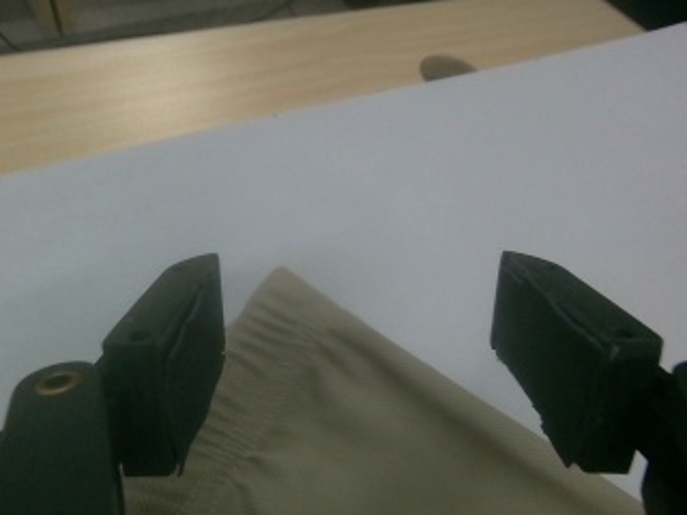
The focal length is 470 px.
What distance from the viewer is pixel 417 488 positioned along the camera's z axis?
14.5cm

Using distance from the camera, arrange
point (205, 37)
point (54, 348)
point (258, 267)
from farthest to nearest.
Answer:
point (205, 37), point (258, 267), point (54, 348)

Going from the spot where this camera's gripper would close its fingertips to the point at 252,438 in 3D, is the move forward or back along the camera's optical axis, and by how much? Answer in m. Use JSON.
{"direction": "forward", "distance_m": 0.025}

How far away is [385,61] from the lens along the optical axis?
0.312m

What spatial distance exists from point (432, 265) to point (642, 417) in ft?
0.420

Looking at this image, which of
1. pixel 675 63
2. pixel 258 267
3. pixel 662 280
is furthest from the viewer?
pixel 675 63

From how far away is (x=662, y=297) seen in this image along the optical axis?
0.729 feet

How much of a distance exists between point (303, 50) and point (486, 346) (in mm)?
217

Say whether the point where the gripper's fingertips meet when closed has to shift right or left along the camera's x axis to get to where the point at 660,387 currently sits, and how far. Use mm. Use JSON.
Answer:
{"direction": "right", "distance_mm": 43}

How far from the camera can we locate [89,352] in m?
0.142

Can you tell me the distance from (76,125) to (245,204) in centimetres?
10.3

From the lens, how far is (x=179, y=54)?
263 millimetres

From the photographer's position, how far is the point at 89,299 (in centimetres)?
15.1

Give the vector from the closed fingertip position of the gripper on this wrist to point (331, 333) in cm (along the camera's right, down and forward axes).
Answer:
(-0.7, 2.0, 5.2)

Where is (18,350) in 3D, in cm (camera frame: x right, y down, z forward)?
(-10.0, 2.9, 13.6)

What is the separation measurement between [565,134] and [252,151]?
7.27 inches

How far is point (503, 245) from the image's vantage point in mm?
214

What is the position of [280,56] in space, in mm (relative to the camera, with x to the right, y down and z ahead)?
(-40, -124, 286)

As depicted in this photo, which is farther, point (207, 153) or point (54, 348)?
point (207, 153)

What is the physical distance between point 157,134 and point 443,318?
163 mm

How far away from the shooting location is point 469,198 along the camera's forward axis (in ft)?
0.740

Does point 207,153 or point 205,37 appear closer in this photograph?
point 207,153

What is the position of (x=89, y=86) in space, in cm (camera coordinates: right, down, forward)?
(-13.2, -8.9, 23.2)

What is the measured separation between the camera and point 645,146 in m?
0.290

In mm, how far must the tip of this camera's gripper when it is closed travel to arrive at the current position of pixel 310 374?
54

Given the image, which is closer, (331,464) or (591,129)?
(331,464)

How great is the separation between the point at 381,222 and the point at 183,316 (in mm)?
135
